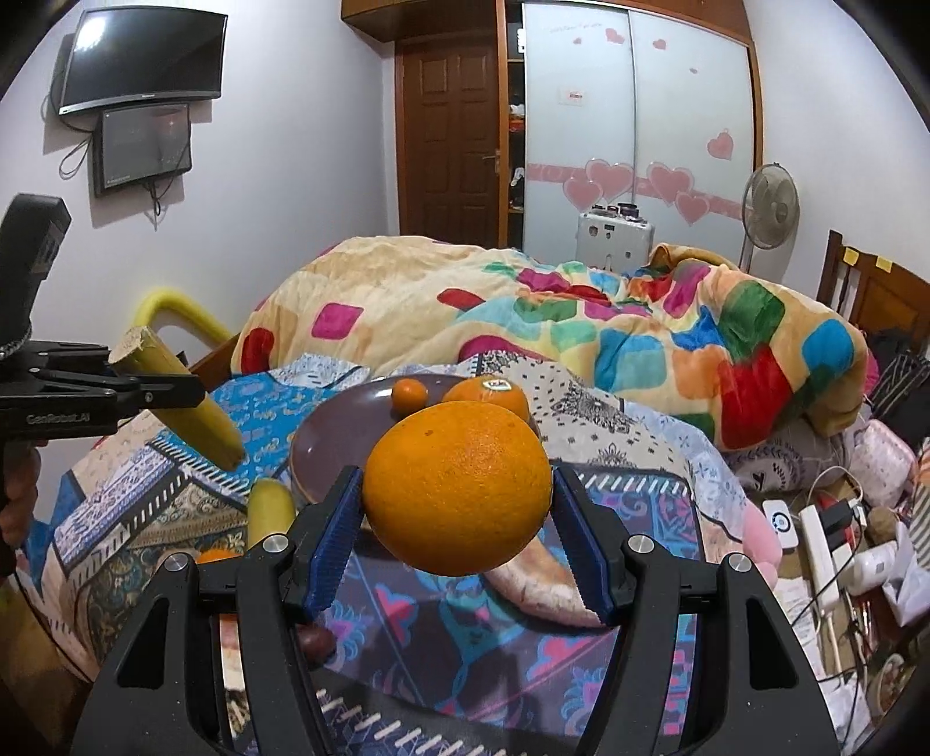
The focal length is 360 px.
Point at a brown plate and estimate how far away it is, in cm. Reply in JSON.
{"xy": [343, 429], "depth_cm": 30.0}
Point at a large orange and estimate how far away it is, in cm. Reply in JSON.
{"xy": [457, 487], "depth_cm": 9.0}
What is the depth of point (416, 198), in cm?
247.6
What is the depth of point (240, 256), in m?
1.30
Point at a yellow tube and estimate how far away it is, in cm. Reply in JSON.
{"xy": [163, 298], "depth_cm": 91.9}
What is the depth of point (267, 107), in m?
1.15
